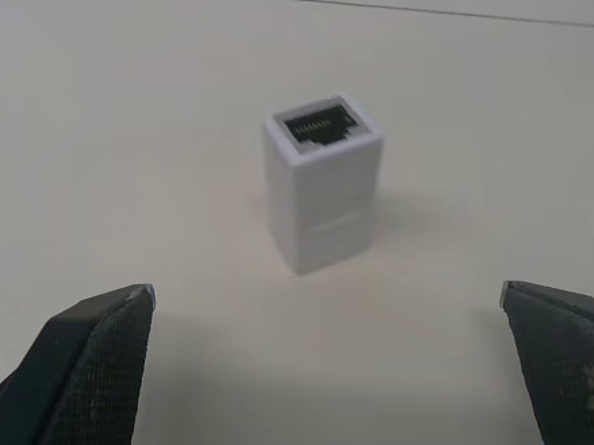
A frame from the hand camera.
The camera's distance to the point at x=297, y=161 is greater than its distance to the point at x=107, y=338 by 2.2 cm.
Looking through the camera, the point at x=45, y=333 is about 7.1 cm away.
The distance between the camera and the point at x=244, y=311 comes out to 11.2 cm.
Seen from the camera, the point at x=290, y=154 lies at a depth of 9.7 cm.
